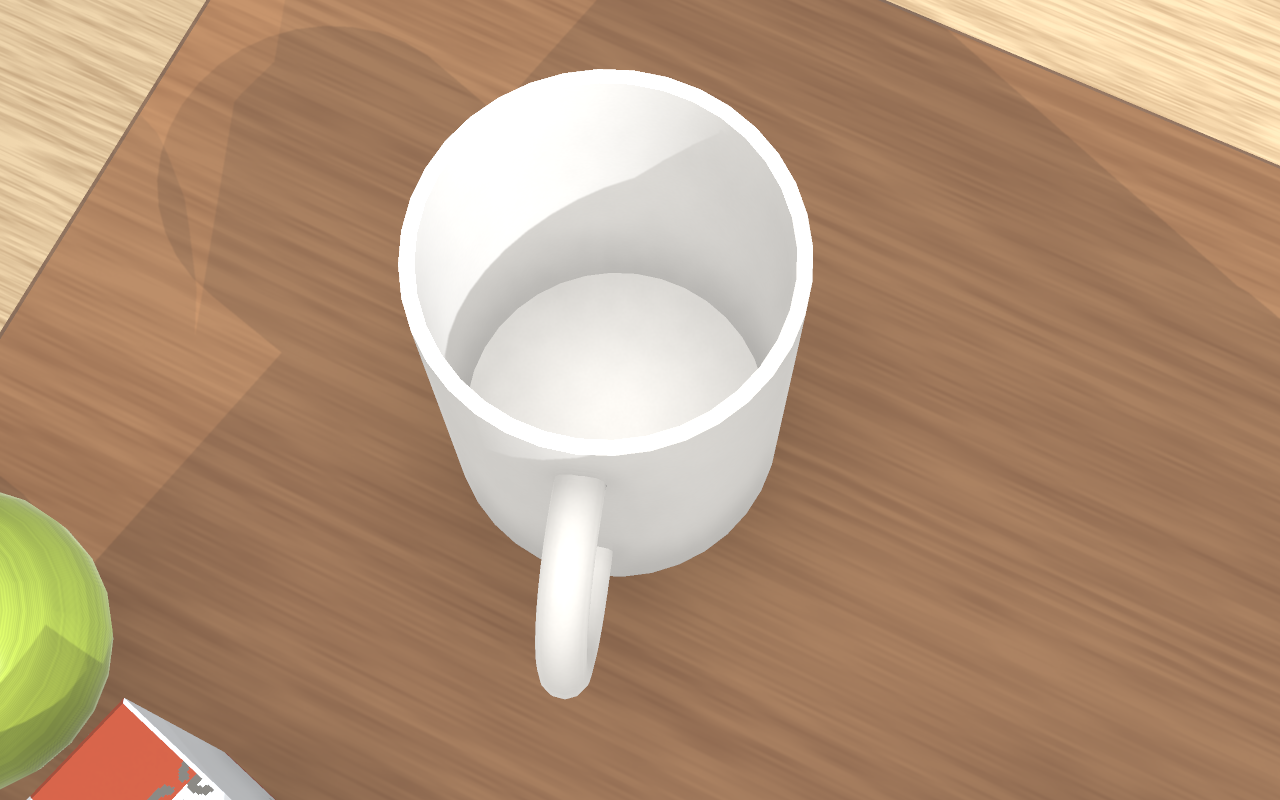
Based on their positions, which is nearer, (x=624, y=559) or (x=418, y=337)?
(x=418, y=337)

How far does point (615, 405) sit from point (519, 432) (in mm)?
107

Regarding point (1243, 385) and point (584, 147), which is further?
point (1243, 385)

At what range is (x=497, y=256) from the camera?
16.28 inches

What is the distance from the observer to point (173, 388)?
0.450 meters

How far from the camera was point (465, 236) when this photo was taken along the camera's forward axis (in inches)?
15.26

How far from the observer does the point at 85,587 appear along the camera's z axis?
1.296 feet

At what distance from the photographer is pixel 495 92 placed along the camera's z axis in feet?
1.550

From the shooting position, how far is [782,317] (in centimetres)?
38.6

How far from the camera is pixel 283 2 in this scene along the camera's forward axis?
48.1 centimetres

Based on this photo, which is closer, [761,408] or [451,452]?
[761,408]

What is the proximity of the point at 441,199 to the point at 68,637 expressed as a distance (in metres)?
0.121

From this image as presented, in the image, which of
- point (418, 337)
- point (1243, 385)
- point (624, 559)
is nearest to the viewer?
point (418, 337)

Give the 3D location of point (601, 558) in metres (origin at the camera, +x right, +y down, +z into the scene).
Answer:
(-0.008, 0.034, 0.407)

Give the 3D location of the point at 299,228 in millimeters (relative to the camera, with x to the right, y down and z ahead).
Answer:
(-84, -42, 462)

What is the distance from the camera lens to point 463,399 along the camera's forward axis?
1.113 feet

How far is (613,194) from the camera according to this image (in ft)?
1.340

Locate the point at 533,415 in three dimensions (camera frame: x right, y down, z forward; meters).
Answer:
(-0.025, 0.004, 0.443)

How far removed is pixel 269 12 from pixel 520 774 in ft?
0.671

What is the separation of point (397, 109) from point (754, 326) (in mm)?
112

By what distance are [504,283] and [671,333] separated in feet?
0.145

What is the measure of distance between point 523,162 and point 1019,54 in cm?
82.6

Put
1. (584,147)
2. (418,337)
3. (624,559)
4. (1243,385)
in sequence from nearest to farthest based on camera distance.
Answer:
1. (418,337)
2. (584,147)
3. (624,559)
4. (1243,385)
